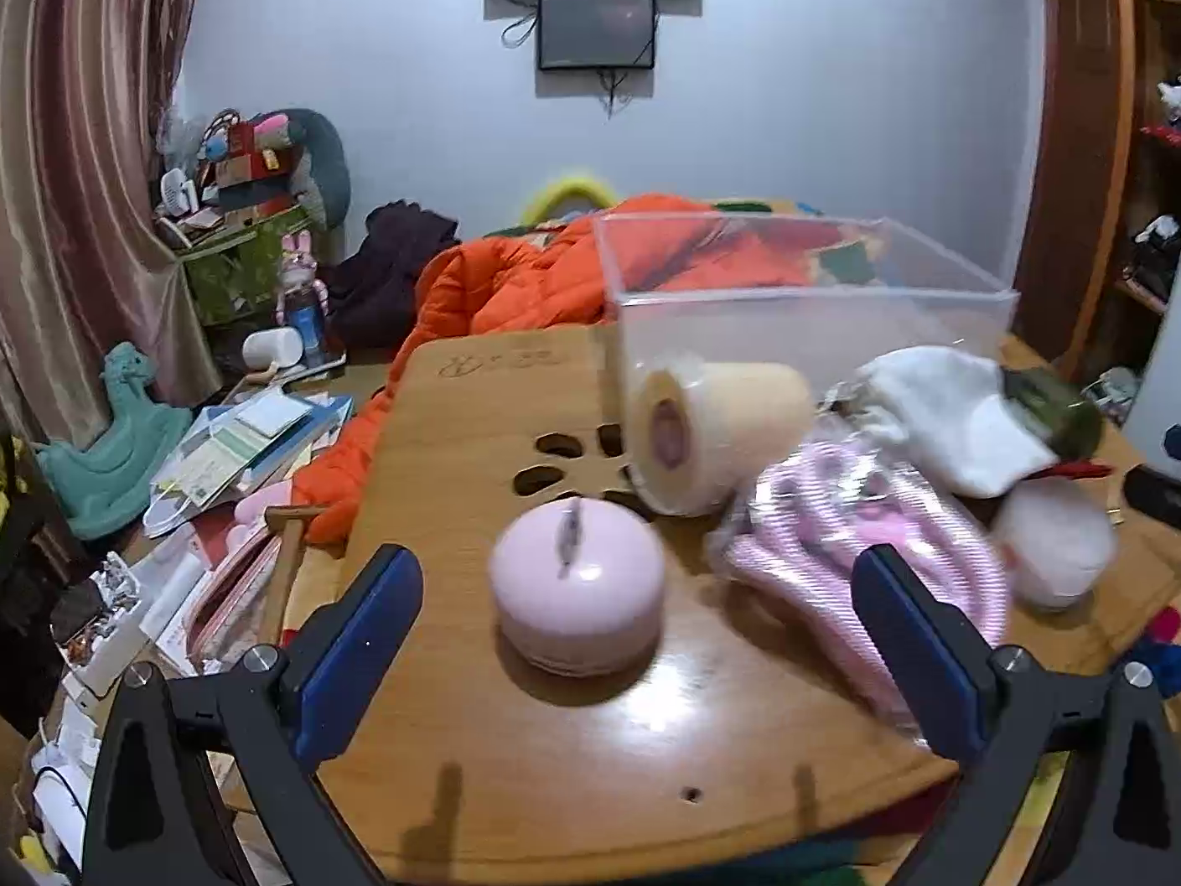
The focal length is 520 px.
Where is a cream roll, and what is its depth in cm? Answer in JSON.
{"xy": [720, 433], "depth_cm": 18.3}
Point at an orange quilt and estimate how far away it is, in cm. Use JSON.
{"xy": [520, 280], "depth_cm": 49.1}
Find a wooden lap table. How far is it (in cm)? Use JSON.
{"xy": [604, 741], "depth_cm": 13.8}
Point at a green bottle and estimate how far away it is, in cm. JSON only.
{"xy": [1053, 408], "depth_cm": 21.4}
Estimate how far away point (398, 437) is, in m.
0.27
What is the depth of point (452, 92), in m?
1.50
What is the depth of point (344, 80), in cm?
137.4
